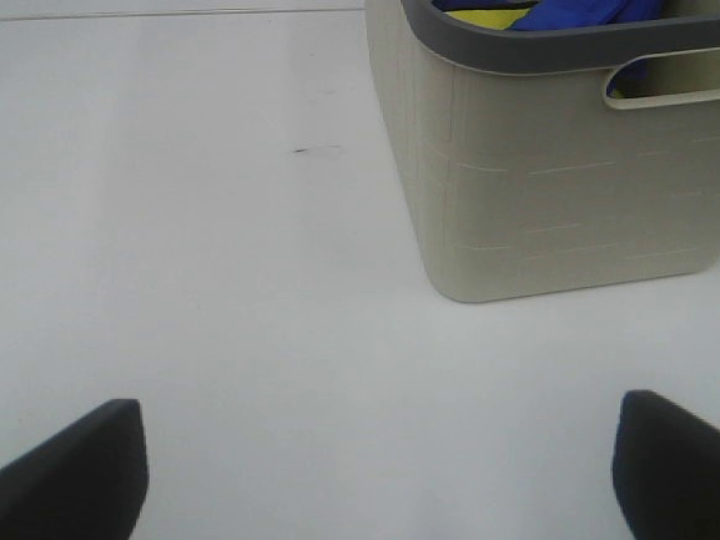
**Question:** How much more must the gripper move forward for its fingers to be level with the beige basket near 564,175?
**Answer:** 0.237m

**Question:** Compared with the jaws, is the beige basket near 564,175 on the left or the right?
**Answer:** right

